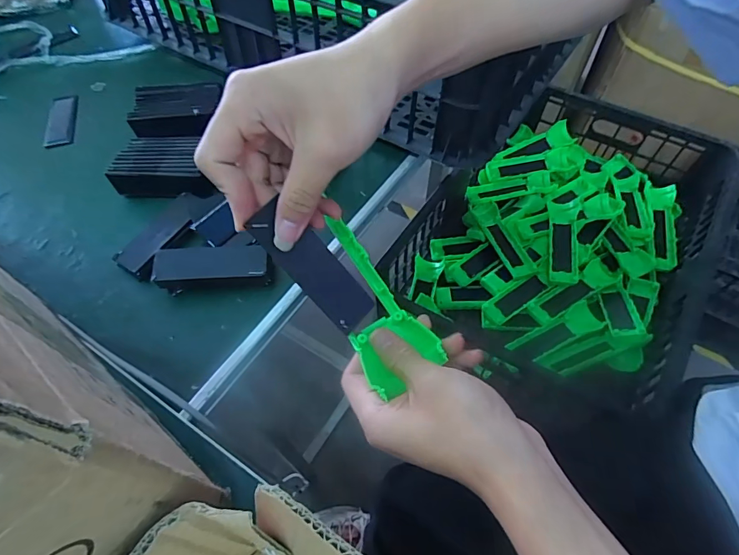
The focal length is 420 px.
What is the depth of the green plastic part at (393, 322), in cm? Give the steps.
Edge pixels: (324, 217), (445, 364)
Real size ~ 12.5 cm
Apparent size = sqrt((445 - 324)**2 + (364 - 217)**2) = 190 px
Depth = focal length * real size / apparent size = 420 * 12.5 / 190 = 27.6 cm
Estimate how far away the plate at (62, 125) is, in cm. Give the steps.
Edge pixels: (64, 97), (57, 147)
Real size ~ 5.9 cm
Apparent size = sqrt((64 - 57)**2 + (147 - 97)**2) = 50 px
Depth = focal length * real size / apparent size = 420 * 5.9 / 50 = 49.6 cm
